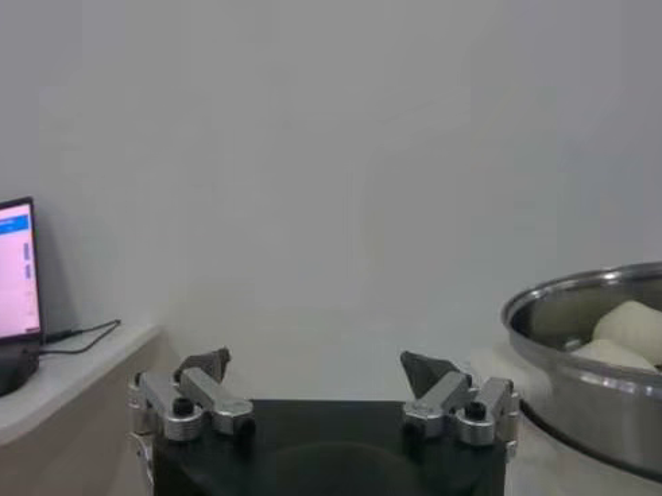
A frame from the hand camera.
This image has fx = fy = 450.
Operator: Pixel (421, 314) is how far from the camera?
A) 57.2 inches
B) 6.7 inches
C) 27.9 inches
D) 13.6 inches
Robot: C
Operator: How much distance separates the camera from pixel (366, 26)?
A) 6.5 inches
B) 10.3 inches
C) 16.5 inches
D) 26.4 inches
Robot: D
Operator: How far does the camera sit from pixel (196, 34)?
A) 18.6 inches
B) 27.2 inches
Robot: B
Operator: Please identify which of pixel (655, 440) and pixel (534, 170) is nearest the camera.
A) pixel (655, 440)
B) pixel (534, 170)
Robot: A
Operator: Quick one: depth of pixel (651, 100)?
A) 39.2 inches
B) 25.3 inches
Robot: B
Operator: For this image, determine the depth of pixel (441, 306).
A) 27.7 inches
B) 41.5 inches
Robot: A
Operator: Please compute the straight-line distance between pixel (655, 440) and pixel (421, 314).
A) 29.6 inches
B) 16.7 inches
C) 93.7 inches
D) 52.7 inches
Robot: B
